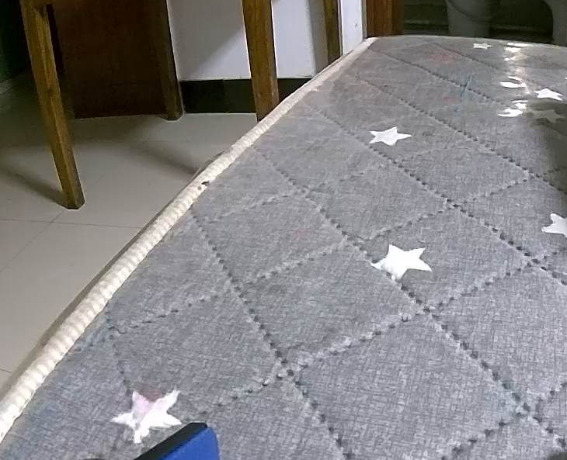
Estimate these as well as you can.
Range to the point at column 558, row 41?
around 2544 millimeters
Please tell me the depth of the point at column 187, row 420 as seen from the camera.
around 179 millimeters
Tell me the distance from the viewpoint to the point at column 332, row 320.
around 210 millimeters
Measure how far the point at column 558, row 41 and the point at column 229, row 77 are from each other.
around 1599 millimeters
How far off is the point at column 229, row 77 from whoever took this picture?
around 2373 millimeters
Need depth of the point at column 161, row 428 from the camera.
around 177 millimeters
